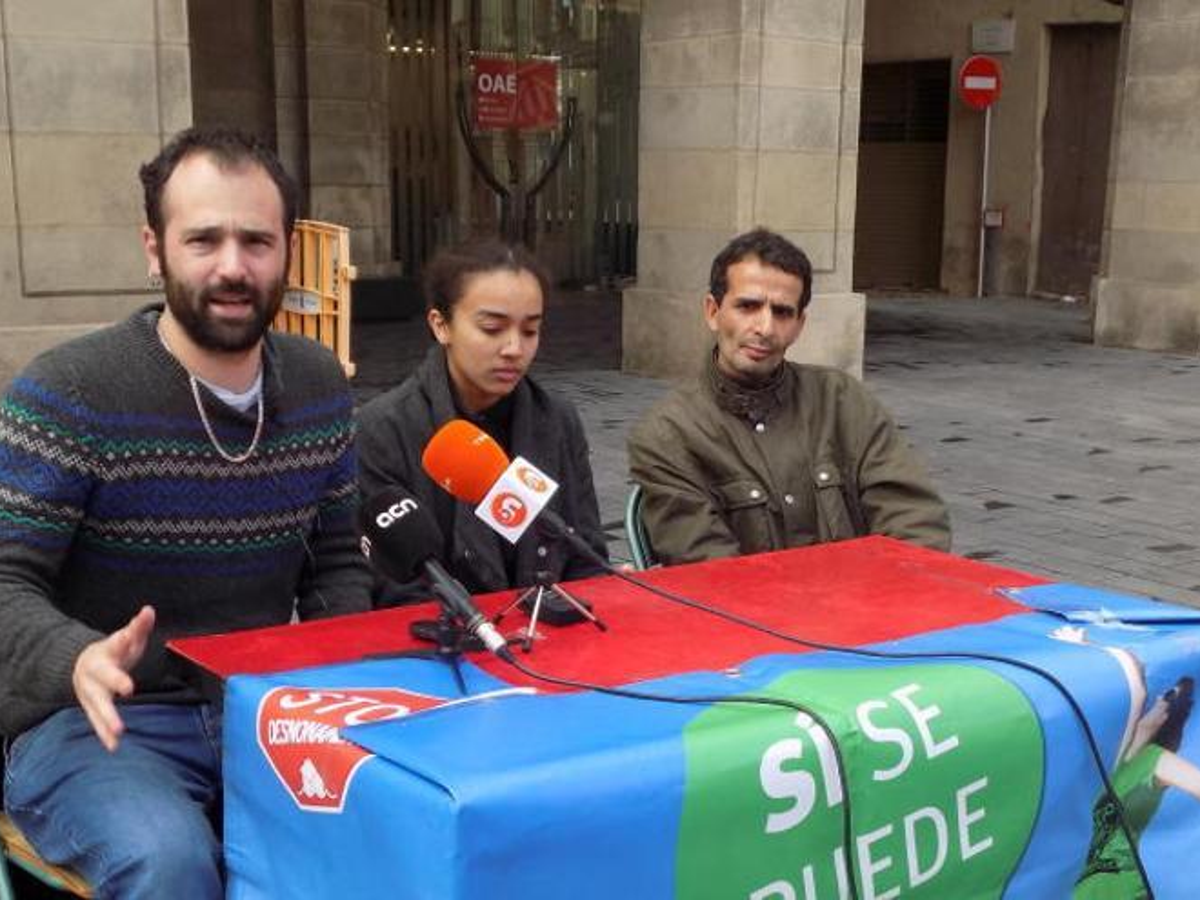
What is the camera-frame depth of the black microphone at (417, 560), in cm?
244.7
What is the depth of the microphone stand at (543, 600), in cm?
236.9
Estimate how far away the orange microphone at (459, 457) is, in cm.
230.7
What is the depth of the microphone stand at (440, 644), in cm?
216.8
